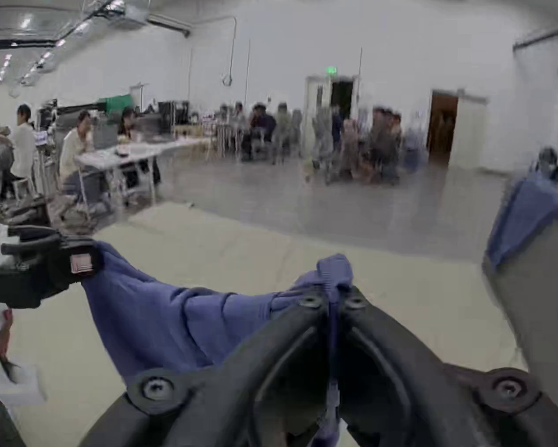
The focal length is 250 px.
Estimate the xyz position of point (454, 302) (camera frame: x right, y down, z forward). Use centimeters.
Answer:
(68.1, 35.5, 81.6)

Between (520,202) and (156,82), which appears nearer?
(520,202)

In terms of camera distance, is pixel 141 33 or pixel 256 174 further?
pixel 141 33

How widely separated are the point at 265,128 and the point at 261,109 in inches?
16.74

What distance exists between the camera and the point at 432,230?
260.9cm

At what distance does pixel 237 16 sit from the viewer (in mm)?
6101

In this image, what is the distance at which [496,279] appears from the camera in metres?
0.752

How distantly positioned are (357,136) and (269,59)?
4565 millimetres

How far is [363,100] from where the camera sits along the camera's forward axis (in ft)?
19.095

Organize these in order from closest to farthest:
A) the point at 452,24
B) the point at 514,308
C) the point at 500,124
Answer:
the point at 514,308 < the point at 452,24 < the point at 500,124

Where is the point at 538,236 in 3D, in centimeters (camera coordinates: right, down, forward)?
(81.9, 9.2, 50.1)

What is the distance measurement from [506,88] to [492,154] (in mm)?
1974

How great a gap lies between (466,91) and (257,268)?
6997mm

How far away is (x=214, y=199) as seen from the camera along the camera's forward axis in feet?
10.576

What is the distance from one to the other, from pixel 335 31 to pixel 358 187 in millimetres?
4762

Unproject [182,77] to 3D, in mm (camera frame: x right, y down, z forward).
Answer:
(-3776, -5020, 7716)

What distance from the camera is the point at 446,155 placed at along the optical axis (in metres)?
5.500

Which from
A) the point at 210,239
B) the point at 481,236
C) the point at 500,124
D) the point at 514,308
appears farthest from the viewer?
the point at 500,124

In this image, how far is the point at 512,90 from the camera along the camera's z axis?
3.896m

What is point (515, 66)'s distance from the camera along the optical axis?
3.545 meters

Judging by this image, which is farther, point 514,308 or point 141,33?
point 141,33

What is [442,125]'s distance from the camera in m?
5.231

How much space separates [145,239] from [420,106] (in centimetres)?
672.2
